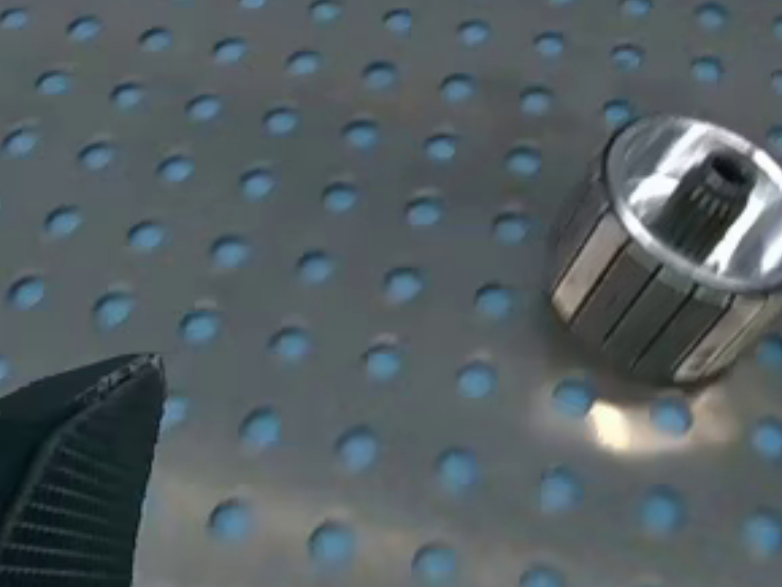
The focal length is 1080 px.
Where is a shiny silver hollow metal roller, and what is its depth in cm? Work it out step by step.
Position in the image: (685, 239)
Edge pixels: (604, 362), (752, 141)
Size in pixels = √((752 − 604)² + (362 − 141)²) = 266 px
Actual size ≈ 5.1 cm
Distance from the camera = focal length × actual size ÷ size in pixels = 1080 × 5.1 ÷ 266 = 20.7 cm
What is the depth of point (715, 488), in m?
0.200
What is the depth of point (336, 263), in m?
0.226
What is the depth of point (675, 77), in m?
0.259
